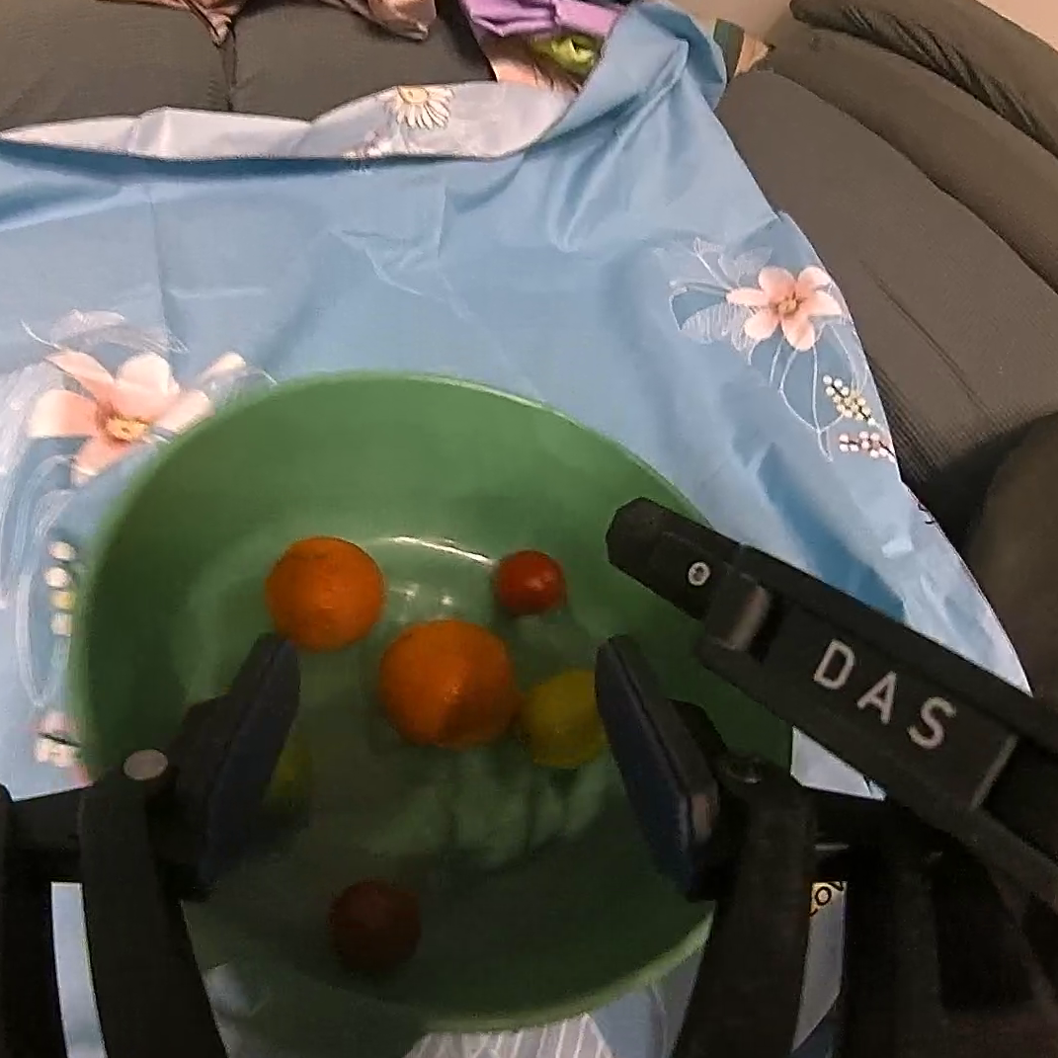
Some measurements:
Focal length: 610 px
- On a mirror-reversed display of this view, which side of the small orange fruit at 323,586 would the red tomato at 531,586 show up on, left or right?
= left
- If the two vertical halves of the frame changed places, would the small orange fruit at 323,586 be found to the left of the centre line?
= no
